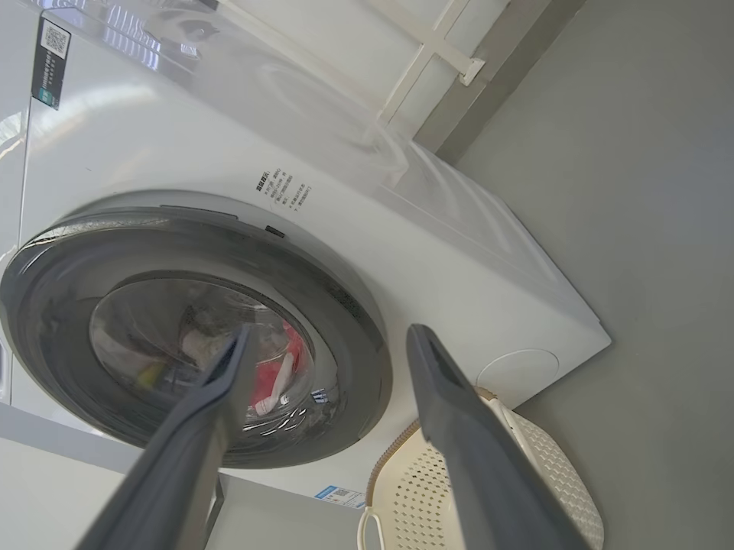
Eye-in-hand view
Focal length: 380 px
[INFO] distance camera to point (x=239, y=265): 33 cm
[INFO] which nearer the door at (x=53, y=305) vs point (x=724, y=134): The door at (x=53, y=305)
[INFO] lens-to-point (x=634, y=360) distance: 48 cm
